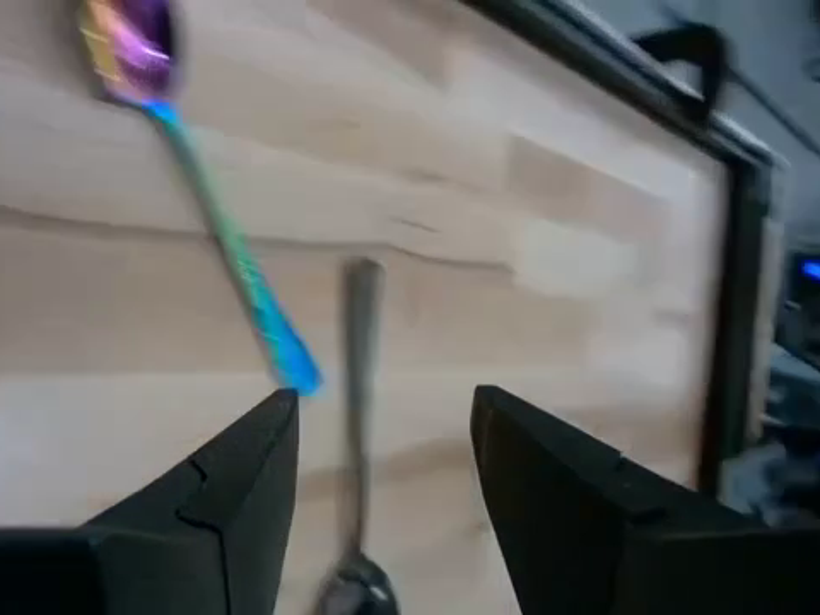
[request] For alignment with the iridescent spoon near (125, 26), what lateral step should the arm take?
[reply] 7.5cm left
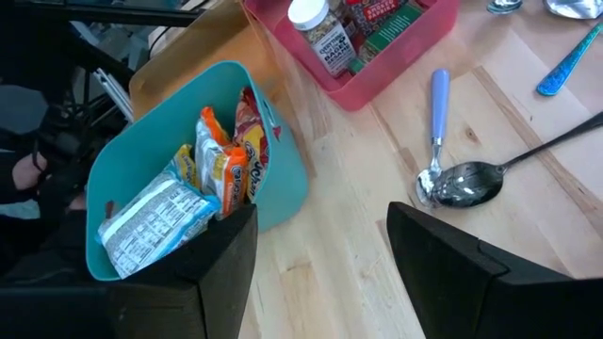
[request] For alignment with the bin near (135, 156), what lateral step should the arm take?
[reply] 24.5cm left
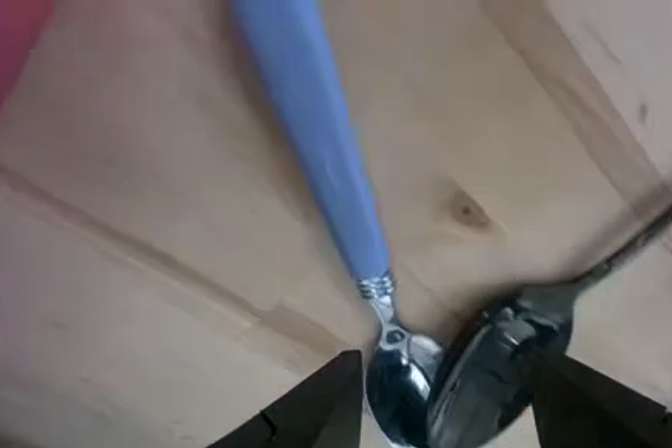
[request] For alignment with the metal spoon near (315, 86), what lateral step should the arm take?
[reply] 3.0cm left
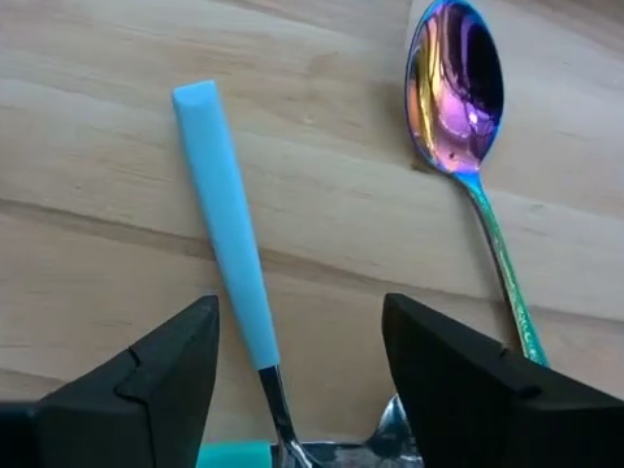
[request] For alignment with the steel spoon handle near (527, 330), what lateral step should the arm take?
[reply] 7.6cm right
